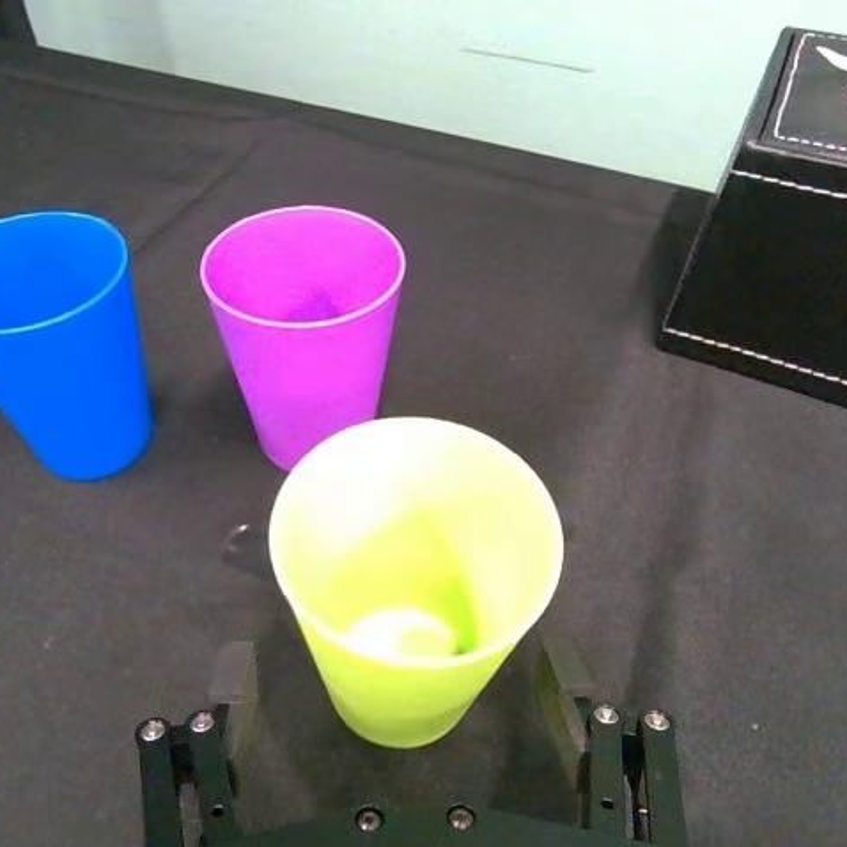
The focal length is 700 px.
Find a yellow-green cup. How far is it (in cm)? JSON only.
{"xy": [419, 532], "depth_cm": 19.6}
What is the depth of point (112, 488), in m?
0.261
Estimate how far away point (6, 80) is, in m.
0.507
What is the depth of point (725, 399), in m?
0.290
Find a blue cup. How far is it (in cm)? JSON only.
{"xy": [29, 293], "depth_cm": 24.9}
